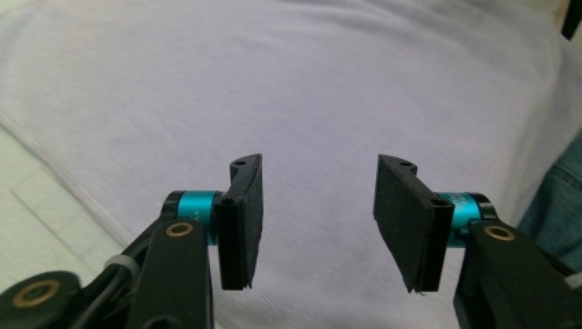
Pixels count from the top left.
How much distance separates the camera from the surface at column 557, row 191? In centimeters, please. 28.5 cm.
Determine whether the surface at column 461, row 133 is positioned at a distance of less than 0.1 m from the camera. No.
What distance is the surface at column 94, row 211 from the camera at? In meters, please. 0.170 m.
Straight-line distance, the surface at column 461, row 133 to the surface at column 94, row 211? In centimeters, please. 23.6 cm.
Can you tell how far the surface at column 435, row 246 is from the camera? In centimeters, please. 7.1 cm.
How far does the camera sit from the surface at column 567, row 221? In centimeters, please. 27.6 cm.
